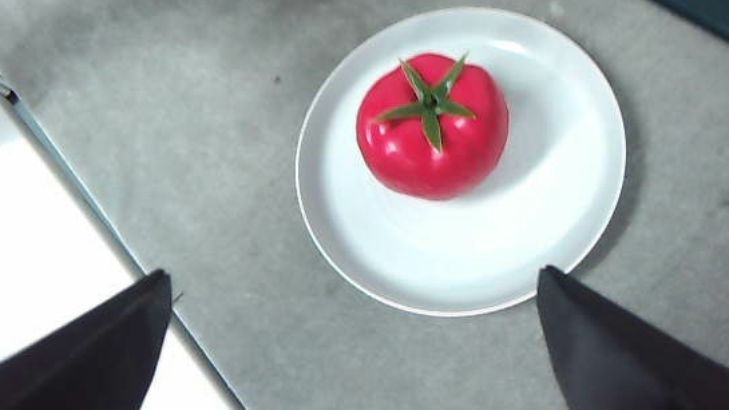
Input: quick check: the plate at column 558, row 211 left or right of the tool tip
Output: Right.
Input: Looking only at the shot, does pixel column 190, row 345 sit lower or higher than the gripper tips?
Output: Lower.
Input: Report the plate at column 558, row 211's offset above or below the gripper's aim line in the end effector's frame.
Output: Down by 3.2 inches.
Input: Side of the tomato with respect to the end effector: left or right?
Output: Right.
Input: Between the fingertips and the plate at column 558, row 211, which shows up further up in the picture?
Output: The plate at column 558, row 211.
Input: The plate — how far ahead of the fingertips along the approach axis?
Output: 7.3 inches.
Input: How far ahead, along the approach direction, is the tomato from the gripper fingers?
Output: 6.9 inches.
